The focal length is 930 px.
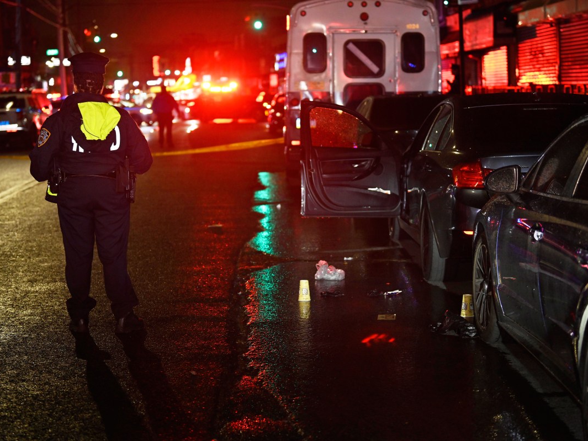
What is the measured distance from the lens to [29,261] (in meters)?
9.61

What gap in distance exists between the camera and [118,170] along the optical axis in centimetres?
635

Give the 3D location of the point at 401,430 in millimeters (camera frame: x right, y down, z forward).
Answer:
(523, 1026, 4550)

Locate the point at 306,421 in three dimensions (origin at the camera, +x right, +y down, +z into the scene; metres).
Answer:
(0.06, 1.01, 4.70)

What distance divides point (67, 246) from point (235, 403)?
2.11 meters

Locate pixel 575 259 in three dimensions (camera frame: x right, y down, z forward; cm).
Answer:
(123, 17, 408)

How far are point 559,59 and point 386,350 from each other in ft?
63.6

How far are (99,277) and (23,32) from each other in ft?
164

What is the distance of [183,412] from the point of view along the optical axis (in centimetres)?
489

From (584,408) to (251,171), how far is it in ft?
52.6

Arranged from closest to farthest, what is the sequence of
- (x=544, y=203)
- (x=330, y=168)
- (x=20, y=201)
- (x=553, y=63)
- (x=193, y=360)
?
(x=544, y=203) < (x=193, y=360) < (x=330, y=168) < (x=20, y=201) < (x=553, y=63)

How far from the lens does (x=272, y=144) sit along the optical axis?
29.9 meters

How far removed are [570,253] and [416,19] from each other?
1220 cm

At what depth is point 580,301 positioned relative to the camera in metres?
3.97

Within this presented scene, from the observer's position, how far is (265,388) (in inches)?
208

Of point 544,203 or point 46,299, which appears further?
point 46,299

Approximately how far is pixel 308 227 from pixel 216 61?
219 feet

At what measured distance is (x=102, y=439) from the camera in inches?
177

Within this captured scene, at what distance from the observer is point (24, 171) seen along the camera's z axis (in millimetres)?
21362

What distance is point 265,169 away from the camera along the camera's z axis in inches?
799

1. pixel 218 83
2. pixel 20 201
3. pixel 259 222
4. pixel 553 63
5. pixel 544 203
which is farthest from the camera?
pixel 218 83

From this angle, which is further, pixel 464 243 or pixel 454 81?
pixel 454 81

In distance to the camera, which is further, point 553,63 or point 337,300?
point 553,63
